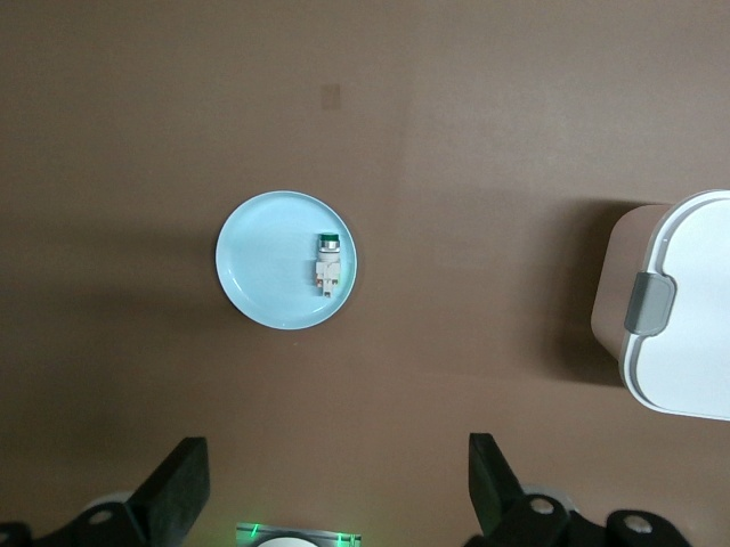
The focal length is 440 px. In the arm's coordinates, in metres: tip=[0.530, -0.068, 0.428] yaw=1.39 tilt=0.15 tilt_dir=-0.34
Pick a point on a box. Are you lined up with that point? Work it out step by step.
Box: at (686, 308)
Going straight down, the gripper lands at: (369, 246)
Offset right in the image ≈ 0.325 m
Offset up in the image ≈ -0.040 m
Image right, in the arm's axes = (cos(yaw), sin(yaw)) = (cos(1.39), sin(1.39)) = (0.180, 0.984)
Image up, in the arm's axes = (-sin(yaw), cos(yaw)) = (-0.984, 0.180)
Move = offset right * image right + offset up * image up = 0.325 * (0.180, 0.984) + (-0.040) * (-0.984, 0.180) = (0.098, 0.313) m
Target = tip + move = (0.530, -0.068) + (0.098, 0.313) = (0.628, 0.245) m
Length of the move = sqrt(0.098^2 + 0.313^2) = 0.328 m
Lined up (within 0.02 m)? 0.328 >= 0.02, so no
